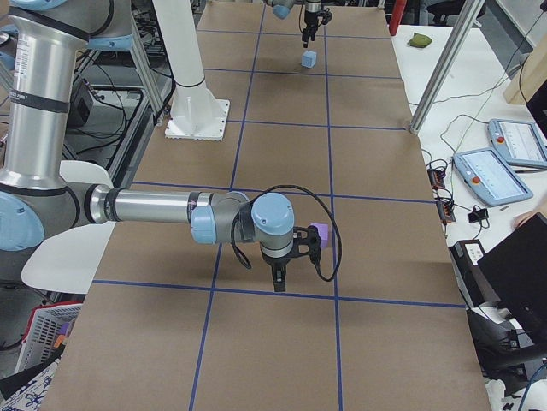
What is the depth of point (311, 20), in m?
1.568
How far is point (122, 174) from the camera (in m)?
2.333
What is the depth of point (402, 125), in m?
1.457
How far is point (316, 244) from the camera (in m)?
0.696
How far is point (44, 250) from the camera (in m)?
1.517
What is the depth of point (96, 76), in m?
3.069
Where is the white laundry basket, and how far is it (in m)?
(49, 325), 1.657 m
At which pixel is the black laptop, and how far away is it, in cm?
(515, 269), 86.8 cm
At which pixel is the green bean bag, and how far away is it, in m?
(420, 40), 2.036 m
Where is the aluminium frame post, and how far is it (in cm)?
(468, 14), 101.8 cm
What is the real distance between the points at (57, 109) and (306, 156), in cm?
94.7
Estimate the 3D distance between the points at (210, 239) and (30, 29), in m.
0.456
